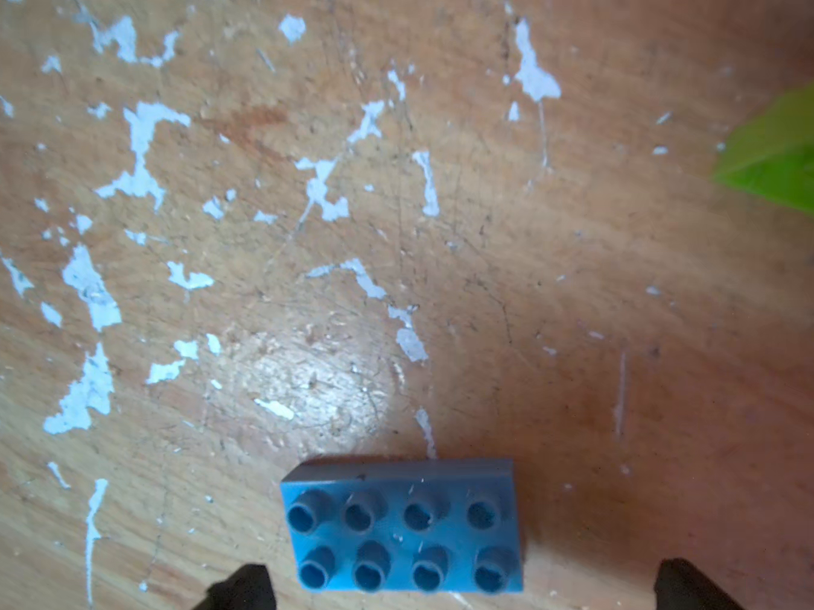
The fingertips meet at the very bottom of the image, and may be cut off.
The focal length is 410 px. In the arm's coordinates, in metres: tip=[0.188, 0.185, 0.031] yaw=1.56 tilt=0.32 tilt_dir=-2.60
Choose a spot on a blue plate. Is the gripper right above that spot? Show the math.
Blue plate: pixel (403, 532)
Spot straight below the gripper: (472, 554)
Gap right in the image ≈ -0.019 m
Gap up in the image ≈ 0.003 m
Image right, in the arm's axes = (cos(yaw), sin(yaw)) = (cos(1.56), sin(1.56)) = (0.011, 1.000)
Image up, in the arm's axes = (-sin(yaw), cos(yaw)) = (-1.000, 0.011)
Move = gap right × image right + gap up × image up = -0.019 × (0.011, 1.000) + 0.003 × (-1.000, 0.011) = (-0.003, -0.019) m
New position = tip + move = (0.188, 0.185) + (-0.003, -0.019) = (0.185, 0.166) m
Length of the move = √((-0.003)² + (-0.019)²) = 0.019 m
Lined up (within 0.02 m)? 0.019 < 0.02, so yes
